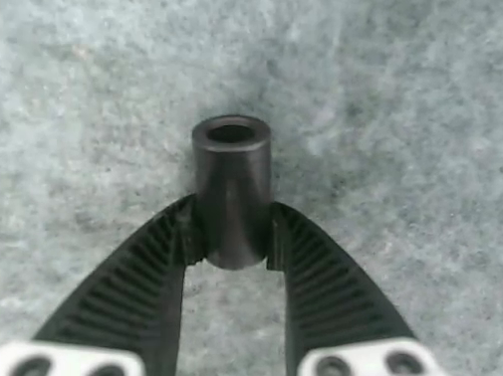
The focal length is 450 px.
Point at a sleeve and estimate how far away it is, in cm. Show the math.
Pixel: (231, 185)
Edge pixels: (230, 114), (236, 268)
Size in the image = √((236 − 230)² + (268 − 114)²) = 154 px
True size ≈ 3.9 cm
Distance = focal length × true size ÷ size in the image = 450 × 3.9 ÷ 154 = 11.4 cm
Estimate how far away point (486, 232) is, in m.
0.128
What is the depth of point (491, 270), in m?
0.131
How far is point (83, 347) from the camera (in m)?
0.076
